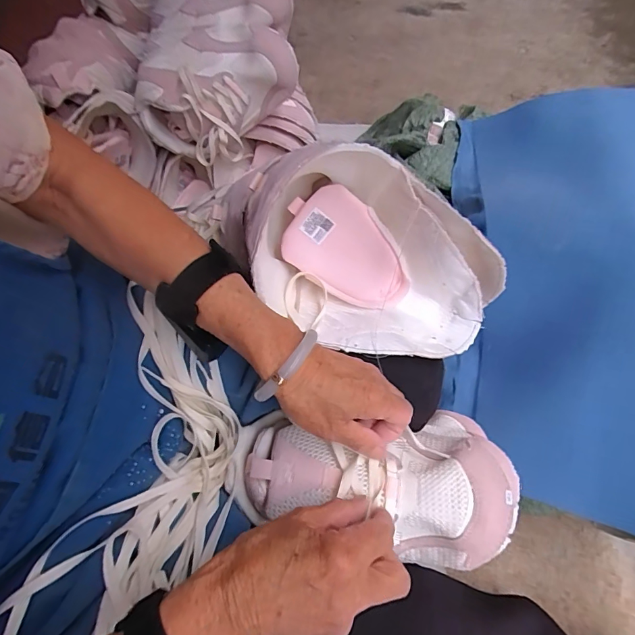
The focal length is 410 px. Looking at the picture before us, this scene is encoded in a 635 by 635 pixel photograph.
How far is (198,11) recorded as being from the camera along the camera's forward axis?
1.855ft

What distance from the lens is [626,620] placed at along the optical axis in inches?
23.90

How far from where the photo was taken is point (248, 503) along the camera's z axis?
0.36 meters

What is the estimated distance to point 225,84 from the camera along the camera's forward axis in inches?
22.66

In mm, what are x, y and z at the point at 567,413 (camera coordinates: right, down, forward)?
(345, 133, 572)

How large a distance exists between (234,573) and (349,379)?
141mm

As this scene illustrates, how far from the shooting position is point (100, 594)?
0.30 metres

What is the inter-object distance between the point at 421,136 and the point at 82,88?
1.916ft

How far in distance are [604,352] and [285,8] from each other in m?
0.66

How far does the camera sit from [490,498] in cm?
31.1

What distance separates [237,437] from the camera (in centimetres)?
38.6

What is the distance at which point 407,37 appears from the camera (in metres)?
1.22

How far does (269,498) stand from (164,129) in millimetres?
554

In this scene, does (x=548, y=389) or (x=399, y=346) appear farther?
(x=548, y=389)

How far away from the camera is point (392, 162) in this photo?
33.8 centimetres

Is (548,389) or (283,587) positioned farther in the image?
(548,389)

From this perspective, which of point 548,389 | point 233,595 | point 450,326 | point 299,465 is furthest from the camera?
point 548,389

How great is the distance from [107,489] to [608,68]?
1534 millimetres

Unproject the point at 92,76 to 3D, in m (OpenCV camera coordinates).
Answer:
(-0.327, -0.349, 0.599)

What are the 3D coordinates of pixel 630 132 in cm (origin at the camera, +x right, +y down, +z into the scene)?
(50.2, -29.7, 66.3)

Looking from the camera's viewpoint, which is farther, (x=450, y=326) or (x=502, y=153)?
(x=502, y=153)

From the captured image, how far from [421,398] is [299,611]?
0.642 ft

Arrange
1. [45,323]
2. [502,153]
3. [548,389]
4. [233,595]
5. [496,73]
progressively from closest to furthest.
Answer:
[233,595] < [45,323] < [548,389] < [502,153] < [496,73]
